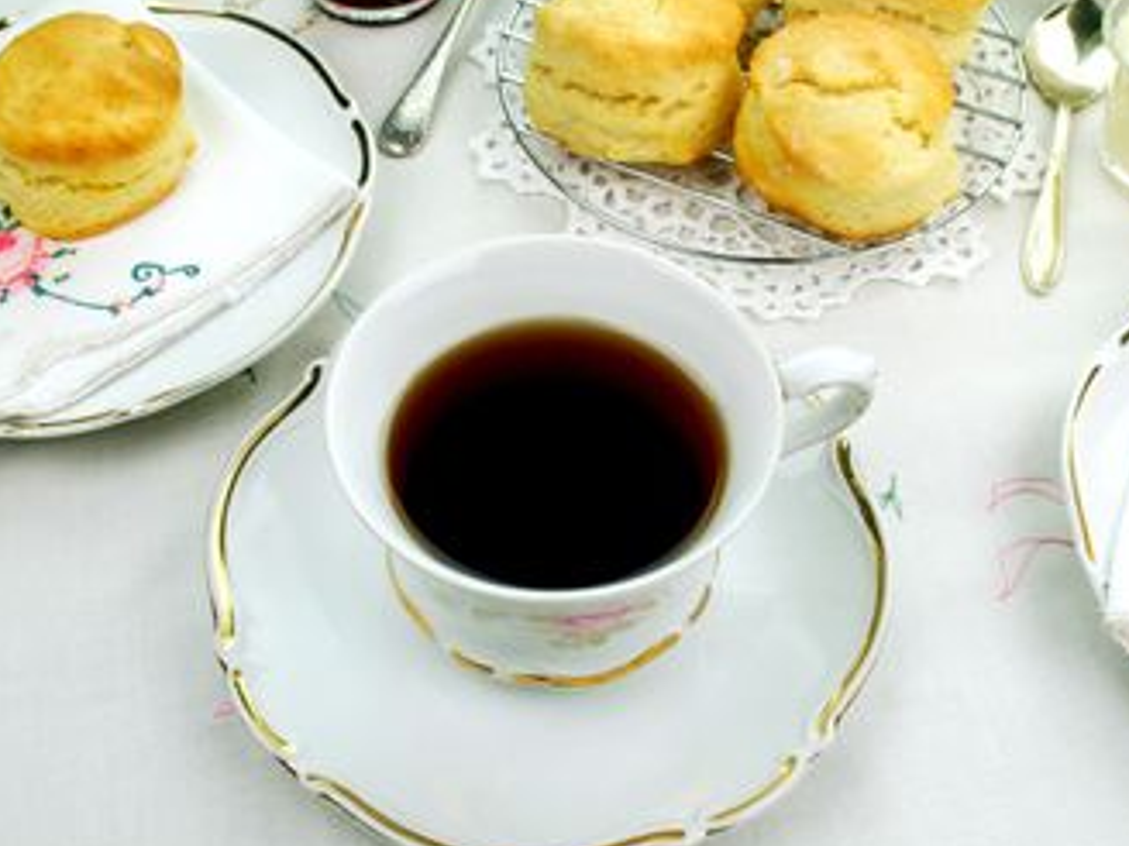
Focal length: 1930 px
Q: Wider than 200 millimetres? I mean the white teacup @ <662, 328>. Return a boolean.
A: False
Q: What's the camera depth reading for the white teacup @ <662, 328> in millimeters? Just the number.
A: 425
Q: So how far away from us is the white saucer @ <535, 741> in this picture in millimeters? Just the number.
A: 418
